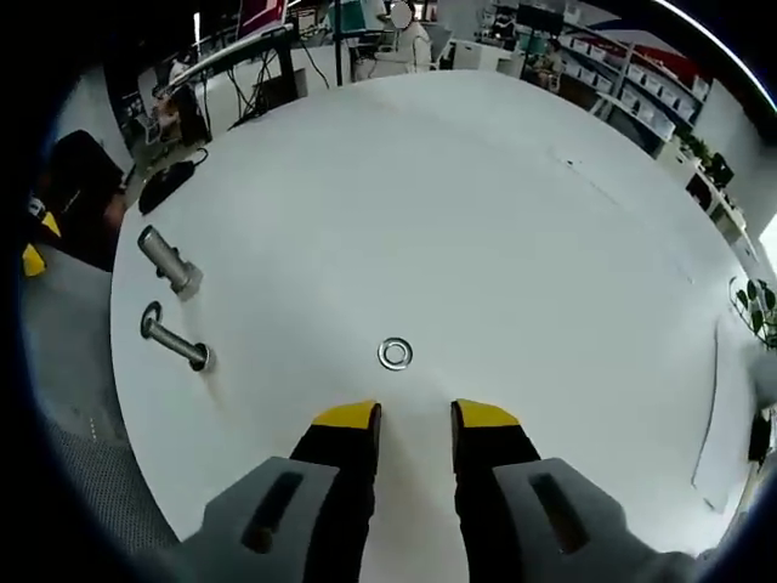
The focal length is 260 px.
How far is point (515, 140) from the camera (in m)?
0.293
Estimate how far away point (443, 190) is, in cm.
21.7
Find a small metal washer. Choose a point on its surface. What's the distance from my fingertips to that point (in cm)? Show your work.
Where the fingertips would meet: at (424, 394), depth ≈ 12.8 cm
Small metal washer: at (392, 343), depth ≈ 14.5 cm
Ahead = object depth − fingertip depth = 14.5 − 12.8 = 1.7 cm
Right of the fingertips ≈ -1.7 cm
Down from the fingertips ≈ -2.5 cm
Total distance = √(ahead² + right² + down²) = √(1.7² + (-1.7)² + (-2.5)²) = 3.5 cm
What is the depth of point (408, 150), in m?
0.255
